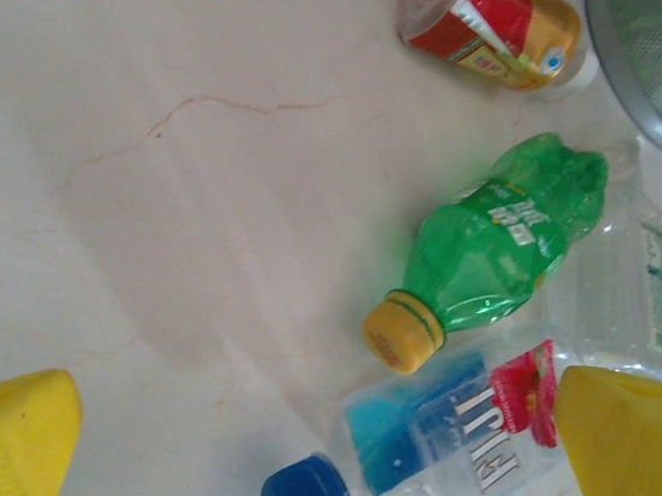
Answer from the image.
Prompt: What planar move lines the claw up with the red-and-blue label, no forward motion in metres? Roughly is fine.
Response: right by 0.05; down by 0.07

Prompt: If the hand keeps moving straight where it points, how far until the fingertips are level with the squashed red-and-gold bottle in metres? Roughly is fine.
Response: 0.20

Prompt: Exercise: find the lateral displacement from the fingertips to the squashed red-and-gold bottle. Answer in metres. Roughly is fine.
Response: right by 0.09

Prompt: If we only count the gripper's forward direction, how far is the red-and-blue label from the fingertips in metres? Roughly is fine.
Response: 0.06

